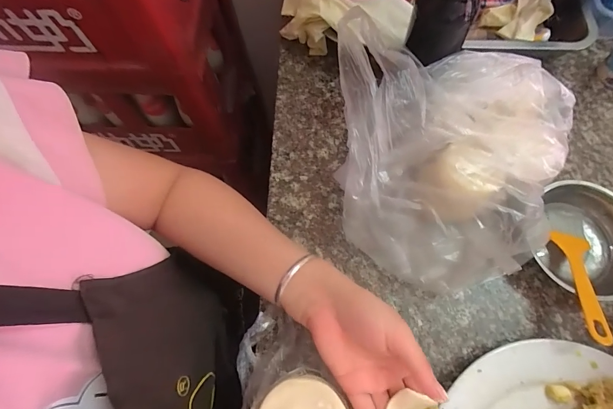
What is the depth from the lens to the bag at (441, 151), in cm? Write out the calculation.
Opposite edges: (351, 10), (516, 270)
Real size across the view ~ 32.3 cm
Apparent size = sqrt((516 - 351)**2 + (270 - 10)**2) = 308 px
Focal length ~ 340 px
Depth = focal length * real size / apparent size = 340 * 32.3 / 308 = 35.7 cm
